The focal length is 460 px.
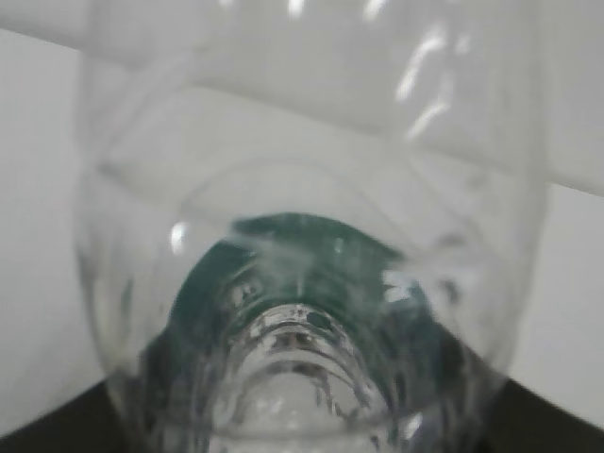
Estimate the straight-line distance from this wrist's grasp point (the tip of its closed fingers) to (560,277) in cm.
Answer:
39.6

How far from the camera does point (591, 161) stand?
492 millimetres

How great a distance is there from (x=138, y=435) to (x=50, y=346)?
1.093 ft

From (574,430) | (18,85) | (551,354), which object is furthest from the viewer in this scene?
(18,85)

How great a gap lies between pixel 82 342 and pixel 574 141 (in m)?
0.488

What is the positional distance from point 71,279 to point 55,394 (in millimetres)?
95

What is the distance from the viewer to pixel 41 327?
0.353 m

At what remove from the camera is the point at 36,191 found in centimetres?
44.4

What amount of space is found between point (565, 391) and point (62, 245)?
42.7cm

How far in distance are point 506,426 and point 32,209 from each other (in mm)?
460

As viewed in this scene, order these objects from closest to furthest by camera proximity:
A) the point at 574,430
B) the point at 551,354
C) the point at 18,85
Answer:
the point at 574,430 < the point at 551,354 < the point at 18,85

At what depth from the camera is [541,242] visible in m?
0.463

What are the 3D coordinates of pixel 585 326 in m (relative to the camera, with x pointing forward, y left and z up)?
(0.401, -0.242, -0.100)

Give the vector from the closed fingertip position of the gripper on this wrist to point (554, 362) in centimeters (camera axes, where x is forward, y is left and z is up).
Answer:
(25.3, -20.2, -9.8)

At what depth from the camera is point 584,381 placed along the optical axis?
0.365m

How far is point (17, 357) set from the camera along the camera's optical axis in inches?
13.23

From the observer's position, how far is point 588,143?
0.475 m

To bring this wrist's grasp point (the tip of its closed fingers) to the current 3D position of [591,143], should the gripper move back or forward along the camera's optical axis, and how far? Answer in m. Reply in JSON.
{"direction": "forward", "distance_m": 0.353}

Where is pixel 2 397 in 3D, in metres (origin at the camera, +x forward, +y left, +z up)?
(0.316, 0.205, -0.128)

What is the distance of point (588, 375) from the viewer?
0.369m

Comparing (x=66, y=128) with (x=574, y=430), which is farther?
(x=66, y=128)

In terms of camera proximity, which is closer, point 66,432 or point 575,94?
point 66,432

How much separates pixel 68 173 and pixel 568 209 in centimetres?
52.1

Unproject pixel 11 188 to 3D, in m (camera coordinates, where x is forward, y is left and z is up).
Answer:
(0.444, 0.278, 0.020)

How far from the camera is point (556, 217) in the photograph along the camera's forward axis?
1.606 feet

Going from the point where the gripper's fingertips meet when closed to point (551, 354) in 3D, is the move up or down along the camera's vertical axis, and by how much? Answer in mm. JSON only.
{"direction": "down", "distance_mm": 92}

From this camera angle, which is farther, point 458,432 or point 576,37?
point 576,37
